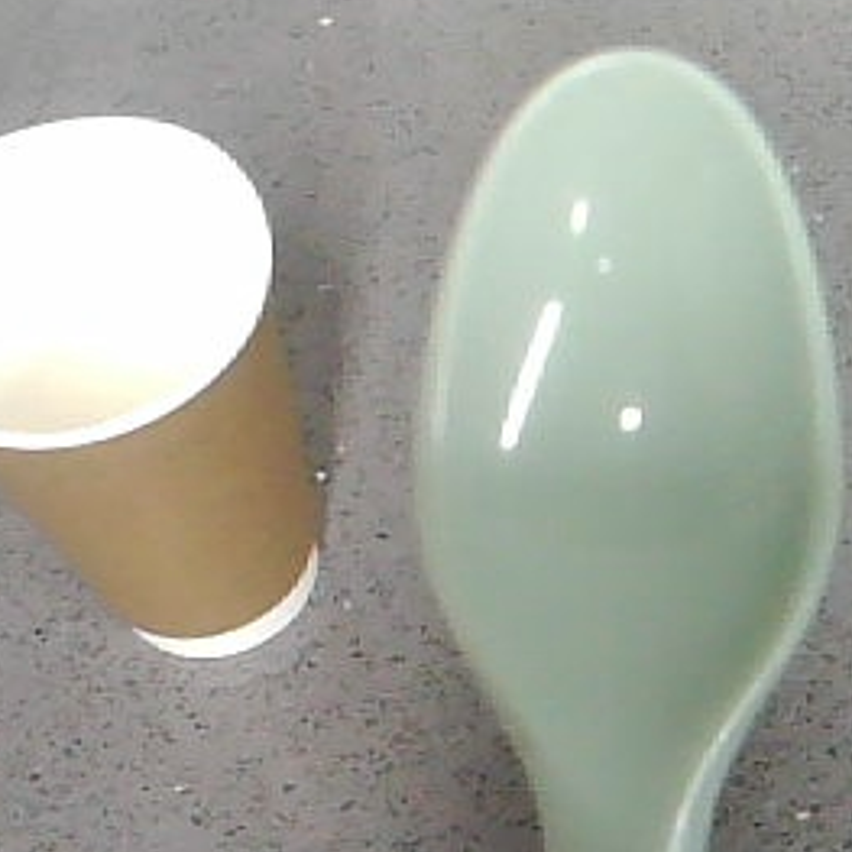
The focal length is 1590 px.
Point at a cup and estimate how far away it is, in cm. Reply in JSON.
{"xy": [63, 293], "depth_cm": 39.0}
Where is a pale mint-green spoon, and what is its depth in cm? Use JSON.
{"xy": [626, 461], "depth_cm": 15.3}
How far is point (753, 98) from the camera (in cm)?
54.8
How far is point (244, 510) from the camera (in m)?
0.387
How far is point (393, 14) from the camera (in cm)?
57.6
